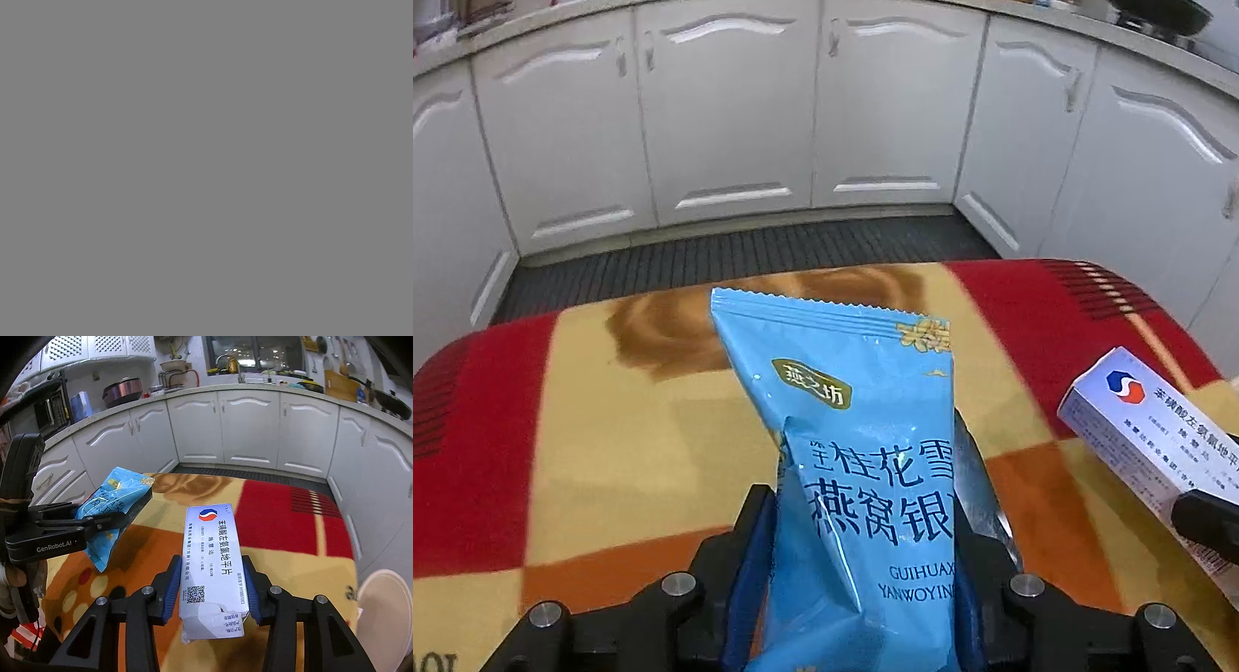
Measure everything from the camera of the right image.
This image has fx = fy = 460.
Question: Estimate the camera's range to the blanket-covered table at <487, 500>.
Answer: About 16.5cm

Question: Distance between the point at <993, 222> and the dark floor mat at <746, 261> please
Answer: About 69.4cm

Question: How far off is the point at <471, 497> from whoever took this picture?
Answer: About 16.5cm

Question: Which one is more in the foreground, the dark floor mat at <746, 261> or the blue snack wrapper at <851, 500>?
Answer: The blue snack wrapper

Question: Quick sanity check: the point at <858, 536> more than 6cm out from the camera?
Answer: Yes

